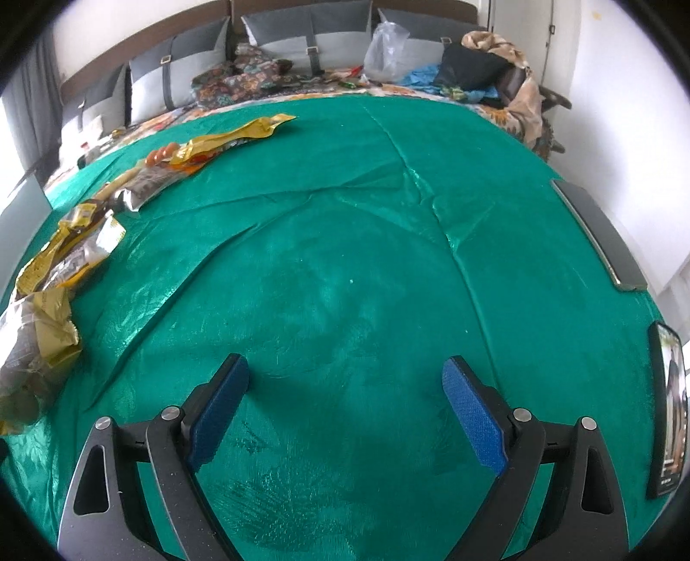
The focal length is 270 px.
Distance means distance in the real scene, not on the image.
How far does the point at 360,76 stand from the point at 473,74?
46.4cm

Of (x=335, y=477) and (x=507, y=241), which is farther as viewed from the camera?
(x=507, y=241)

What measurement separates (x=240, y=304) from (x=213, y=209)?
10.1 cm

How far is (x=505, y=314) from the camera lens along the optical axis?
13.0 centimetres

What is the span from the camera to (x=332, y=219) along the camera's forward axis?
176 mm

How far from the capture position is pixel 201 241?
16.5cm

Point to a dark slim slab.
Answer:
[600, 233]

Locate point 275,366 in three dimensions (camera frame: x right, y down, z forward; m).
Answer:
(-0.032, 0.039, 0.114)

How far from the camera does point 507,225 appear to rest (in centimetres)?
17.8

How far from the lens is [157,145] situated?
0.33 meters

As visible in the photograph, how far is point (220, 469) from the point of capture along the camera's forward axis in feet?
0.27

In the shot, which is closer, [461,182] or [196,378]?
[196,378]

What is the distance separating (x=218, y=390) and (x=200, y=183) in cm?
21.4

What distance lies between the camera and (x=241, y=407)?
101mm

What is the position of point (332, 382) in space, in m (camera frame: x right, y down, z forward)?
(-0.006, 0.044, 0.110)

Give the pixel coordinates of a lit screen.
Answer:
[668,410]

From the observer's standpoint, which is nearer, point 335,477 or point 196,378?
point 335,477

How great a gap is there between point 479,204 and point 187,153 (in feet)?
0.98

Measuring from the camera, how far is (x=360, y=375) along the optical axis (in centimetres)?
11.2
